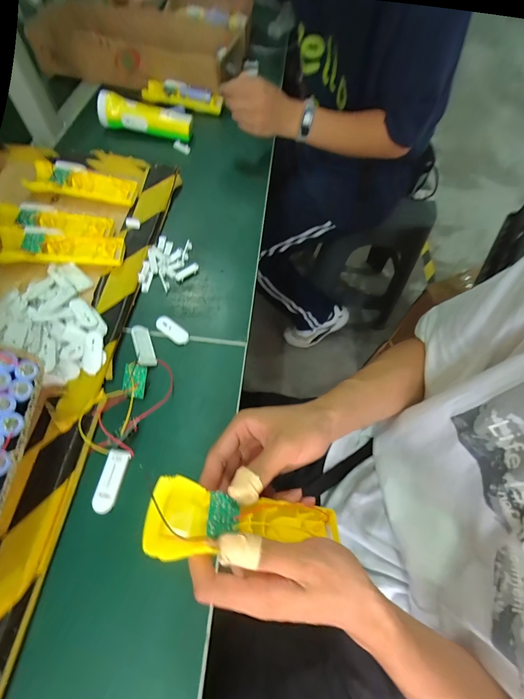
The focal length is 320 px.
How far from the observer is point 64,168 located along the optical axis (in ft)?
1.577

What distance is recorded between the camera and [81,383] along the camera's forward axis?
0.352 meters

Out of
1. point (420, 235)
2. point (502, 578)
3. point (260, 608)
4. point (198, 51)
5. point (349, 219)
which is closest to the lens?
point (260, 608)

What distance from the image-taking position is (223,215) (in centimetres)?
63.9

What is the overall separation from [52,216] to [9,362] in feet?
0.848

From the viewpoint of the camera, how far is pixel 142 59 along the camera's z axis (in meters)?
0.626

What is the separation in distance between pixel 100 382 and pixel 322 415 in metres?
0.250

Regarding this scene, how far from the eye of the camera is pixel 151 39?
0.586 m

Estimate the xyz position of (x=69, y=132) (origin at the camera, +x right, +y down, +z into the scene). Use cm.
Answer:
(-38.2, -43.1, 62.9)

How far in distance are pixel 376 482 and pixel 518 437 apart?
0.669ft

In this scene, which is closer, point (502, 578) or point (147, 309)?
point (502, 578)

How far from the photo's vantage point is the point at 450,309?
0.406 metres

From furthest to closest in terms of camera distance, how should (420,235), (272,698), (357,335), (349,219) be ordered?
1. (357,335)
2. (420,235)
3. (349,219)
4. (272,698)

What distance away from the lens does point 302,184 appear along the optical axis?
2.623 ft

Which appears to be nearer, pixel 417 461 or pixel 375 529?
pixel 417 461

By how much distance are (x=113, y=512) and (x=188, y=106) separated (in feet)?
2.434

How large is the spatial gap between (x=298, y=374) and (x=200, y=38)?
91.9 cm

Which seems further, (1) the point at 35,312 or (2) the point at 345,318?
(2) the point at 345,318

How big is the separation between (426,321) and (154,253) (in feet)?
1.296

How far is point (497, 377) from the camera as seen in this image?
11.00 inches

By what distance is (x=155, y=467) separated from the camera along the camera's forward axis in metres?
0.335

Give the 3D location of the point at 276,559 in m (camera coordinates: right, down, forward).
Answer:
(0.010, 0.145, 0.218)

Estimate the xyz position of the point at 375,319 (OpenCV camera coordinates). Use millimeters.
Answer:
(466, -125, 1297)
